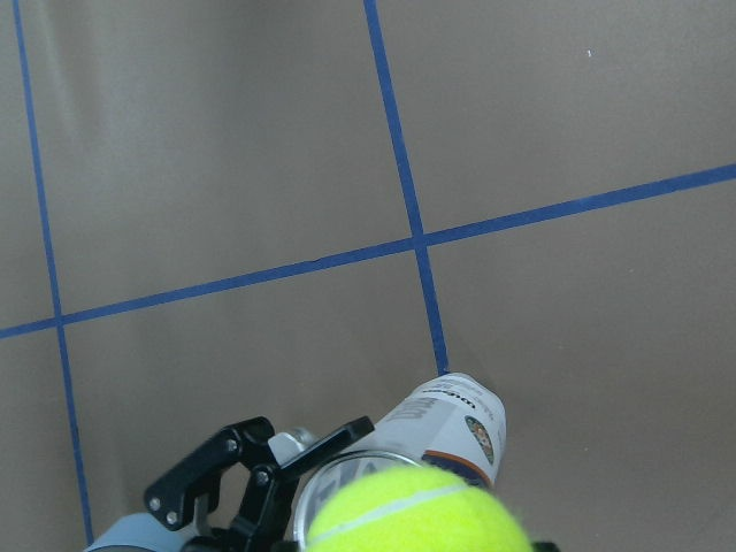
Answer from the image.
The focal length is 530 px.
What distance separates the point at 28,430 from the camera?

57.7cm

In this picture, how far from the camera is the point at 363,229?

44.3cm

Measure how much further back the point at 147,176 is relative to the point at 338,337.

6.9cm

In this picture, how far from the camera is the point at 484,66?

40.9cm

